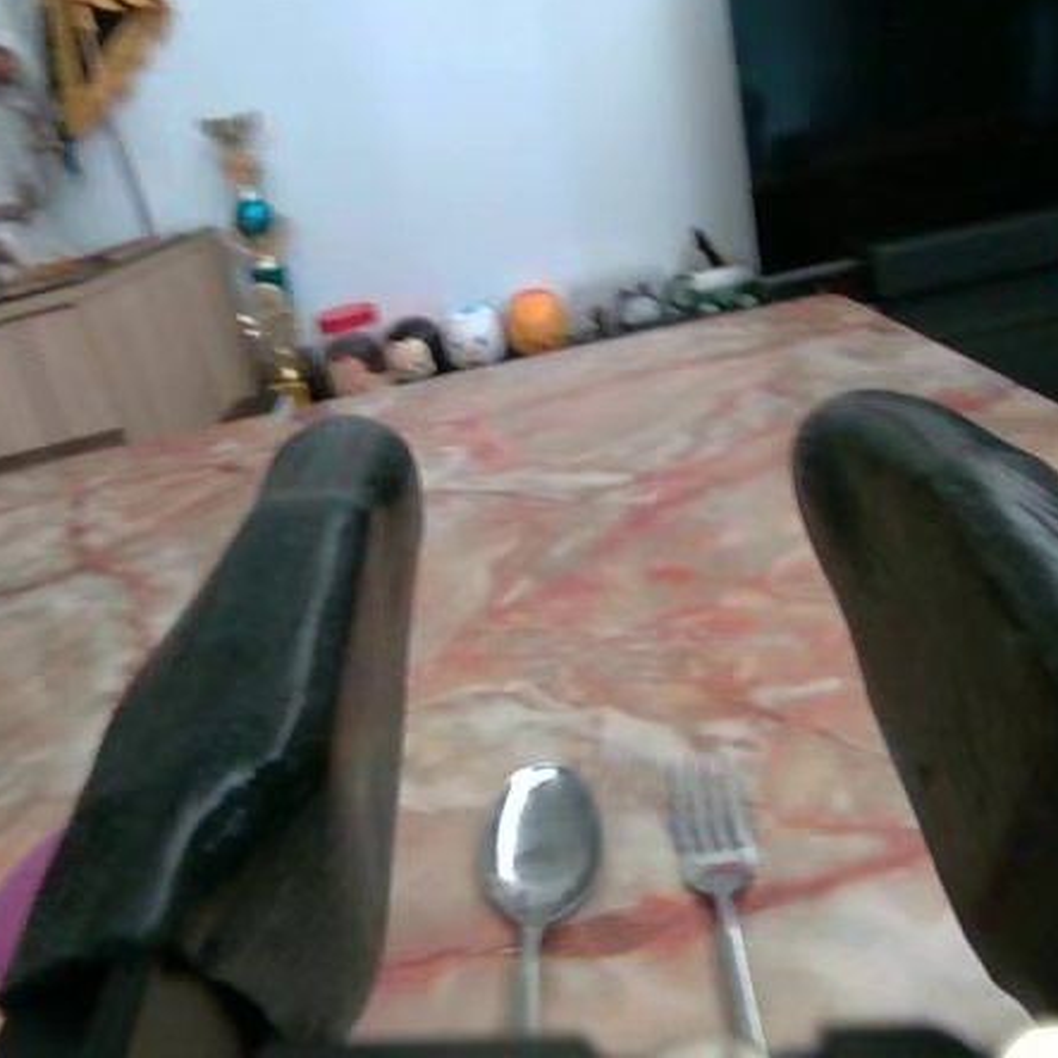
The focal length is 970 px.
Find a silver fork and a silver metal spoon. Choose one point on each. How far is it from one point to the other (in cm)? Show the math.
Silver fork: at (708, 813), depth ≈ 33.0 cm
Silver metal spoon: at (543, 829), depth ≈ 31.9 cm
Offset in the image plane ≈ 5.7 cm
Depth offset = 33.0 - 31.9 = 1.1 cm
Straight-line distance = sqrt(offset in the image plane^2 + depth offset^2) = sqrt(5.7^2 + 1.1^2) = 5.8 cm
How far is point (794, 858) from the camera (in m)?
0.303
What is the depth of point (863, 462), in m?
0.089
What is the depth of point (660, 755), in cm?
36.4
